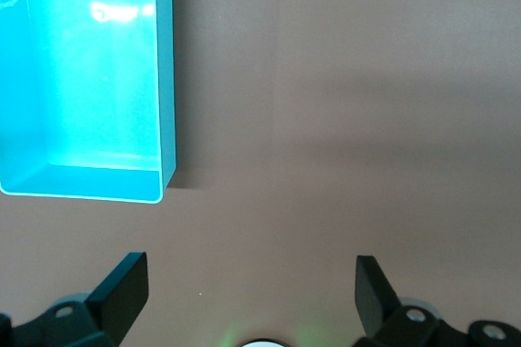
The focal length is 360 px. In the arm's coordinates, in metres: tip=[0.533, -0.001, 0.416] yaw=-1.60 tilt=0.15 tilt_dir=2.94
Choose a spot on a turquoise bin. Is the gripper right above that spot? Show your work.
Turquoise bin: at (166, 83)
Spot straight below the gripper: (274, 119)
Gap right in the image ~ -0.157 m
Gap up in the image ~ 0.064 m
Image right, in the arm's axes = (cos(yaw), sin(yaw)) = (cos(-1.60), sin(-1.60)) = (-0.029, -1.000)
Image up, in the arm's axes = (-sin(yaw), cos(yaw)) = (1.000, -0.029)
Move = gap right * image right + gap up * image up = -0.157 * (-0.029, -1.000) + 0.064 * (1.000, -0.029) = (0.069, 0.155) m
Goal = tip + move = (0.533, -0.001) + (0.069, 0.155) = (0.602, 0.154) m
Length of the move = sqrt(0.069**2 + 0.155**2) = 0.170 m
Lined up (within 0.02 m)? 0.170 >= 0.02, so no
